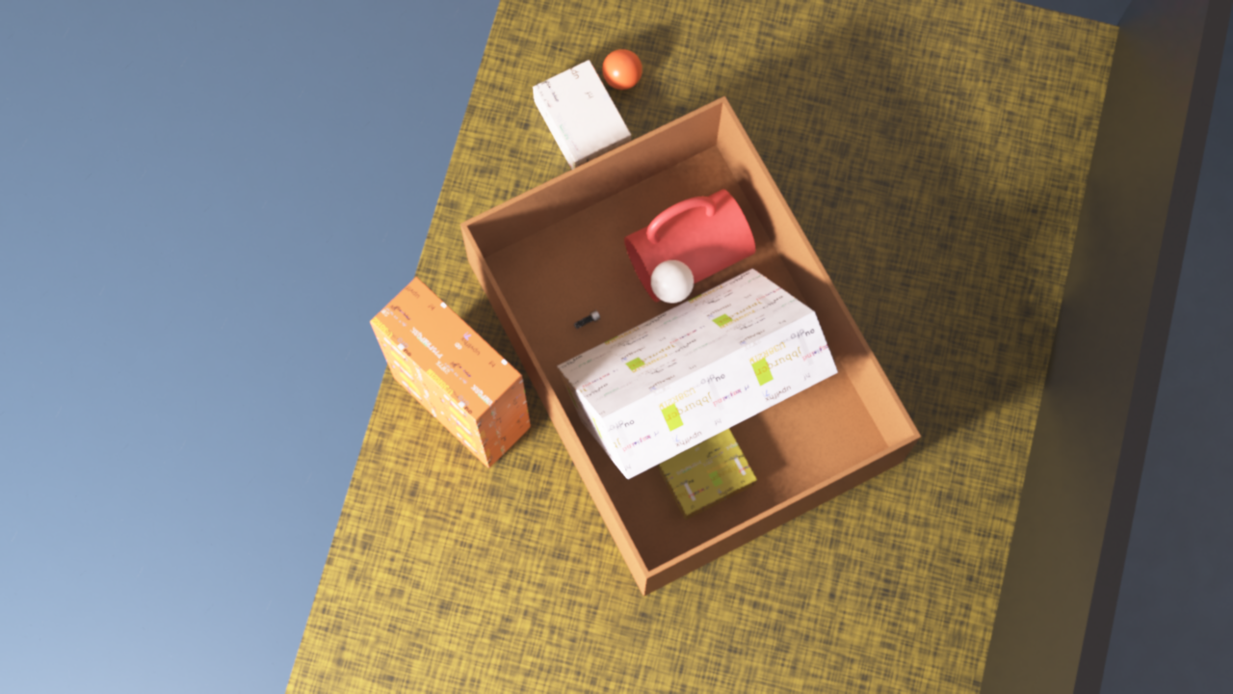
Q: how far is it the mug at (693,238) to the box at (707,473)
Measure in feet.
A: Approximately 0.8ft.
Q: Can you tell how far the box at (707,473) is from the camera (feet)?
A: Approximately 6.2ft.
Q: What distance is the mug at (693,238) from the camera at (feet)?
A: Approximately 6.2ft.
Q: Report the depth value at the point at (176,598). Measure in feet.
A: Approximately 8.7ft.
Q: Let me check the distance from the point at (319,181) to the point at (797,356). Measure in feet.
A: Approximately 4.1ft.
Q: Which one is less deep in the scene, the point at (319,181) or the point at (797,356)?
A: The point at (797,356).
Q: How far back from the lens is the point at (711,527) (feet)?
A: Approximately 6.2ft.
Q: The point at (354,435) vs the point at (769,269), which is nearer the lens?
A: The point at (769,269).
